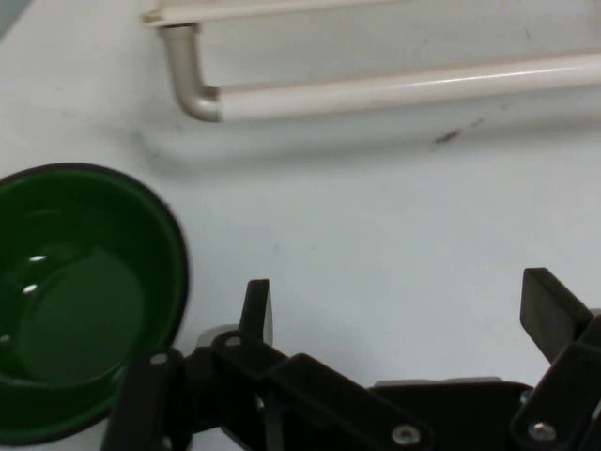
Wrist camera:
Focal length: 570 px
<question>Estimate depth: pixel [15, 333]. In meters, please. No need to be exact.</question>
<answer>Roughly 0.34 m</answer>
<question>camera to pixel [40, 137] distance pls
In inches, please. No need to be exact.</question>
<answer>Roughly 16 in</answer>
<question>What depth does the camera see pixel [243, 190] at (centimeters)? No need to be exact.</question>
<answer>Roughly 38 cm</answer>
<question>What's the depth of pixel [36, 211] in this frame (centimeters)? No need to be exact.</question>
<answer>Roughly 34 cm</answer>
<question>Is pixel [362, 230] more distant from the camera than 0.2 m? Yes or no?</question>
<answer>Yes</answer>
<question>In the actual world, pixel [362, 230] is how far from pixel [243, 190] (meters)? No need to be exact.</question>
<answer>Roughly 0.08 m</answer>
